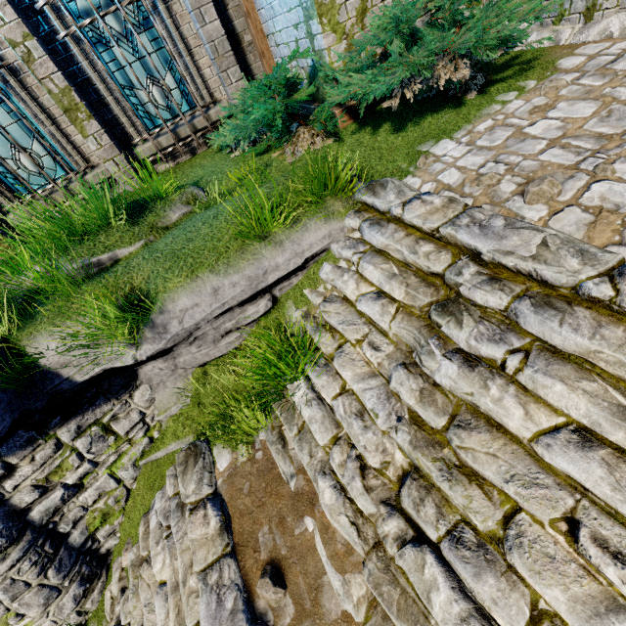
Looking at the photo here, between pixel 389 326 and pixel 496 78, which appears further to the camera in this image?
pixel 496 78

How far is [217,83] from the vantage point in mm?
6809

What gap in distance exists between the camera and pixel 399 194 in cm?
383

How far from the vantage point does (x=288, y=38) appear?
5602 mm

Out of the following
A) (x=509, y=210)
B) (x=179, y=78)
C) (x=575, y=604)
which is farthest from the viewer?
(x=179, y=78)

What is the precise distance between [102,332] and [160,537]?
3.11 meters

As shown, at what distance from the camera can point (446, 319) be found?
113 inches

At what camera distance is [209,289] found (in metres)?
3.89

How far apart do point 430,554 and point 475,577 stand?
345 millimetres

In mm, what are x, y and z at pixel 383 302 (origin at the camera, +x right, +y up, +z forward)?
(804, 116, 3549)

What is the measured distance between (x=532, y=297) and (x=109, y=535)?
7.16 metres

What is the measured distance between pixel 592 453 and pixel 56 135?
9245 millimetres

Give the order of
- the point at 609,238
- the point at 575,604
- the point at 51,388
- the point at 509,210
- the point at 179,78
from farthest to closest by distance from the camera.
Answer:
the point at 179,78 → the point at 51,388 → the point at 509,210 → the point at 609,238 → the point at 575,604

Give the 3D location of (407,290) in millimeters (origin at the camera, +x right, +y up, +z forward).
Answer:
(988, 241, 3277)

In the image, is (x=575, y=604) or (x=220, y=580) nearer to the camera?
(x=575, y=604)

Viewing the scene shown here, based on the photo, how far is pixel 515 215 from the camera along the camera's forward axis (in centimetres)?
289

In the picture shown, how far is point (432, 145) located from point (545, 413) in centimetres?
351

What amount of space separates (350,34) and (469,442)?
5.70 meters

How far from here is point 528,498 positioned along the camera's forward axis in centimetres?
215

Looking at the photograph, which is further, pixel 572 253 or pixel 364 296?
pixel 364 296

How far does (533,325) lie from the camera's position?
2371 millimetres

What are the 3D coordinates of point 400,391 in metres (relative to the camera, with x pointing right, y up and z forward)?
(0.83, -0.75, 2.98)

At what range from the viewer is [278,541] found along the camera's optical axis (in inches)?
135
